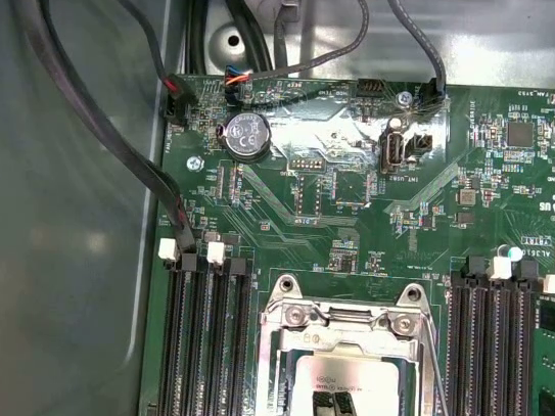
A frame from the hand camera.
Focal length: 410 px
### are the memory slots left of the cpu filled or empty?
empty

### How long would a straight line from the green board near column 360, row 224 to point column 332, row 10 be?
0.112 metres

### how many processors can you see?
one

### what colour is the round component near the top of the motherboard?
black

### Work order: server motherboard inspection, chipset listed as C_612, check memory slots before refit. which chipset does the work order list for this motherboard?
The work order lists the chipset as C_612.

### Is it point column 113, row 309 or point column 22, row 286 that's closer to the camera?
Point column 22, row 286

